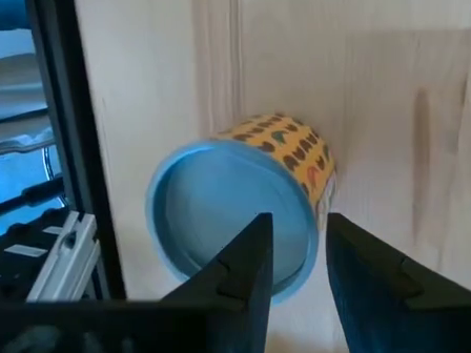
**Question:** To center the can seen at (244, 173) on the gripper's axis, what sideways and vertical motion is required in centimeters?
**Answer:** left: 2.0 centimeters, then up: 1.2 centimeters

**Question:** From the tips of the fingers, how far forward along the approach axis is the can seen at (244, 173) in centimeters?
**Answer:** approximately 1.6 centimeters

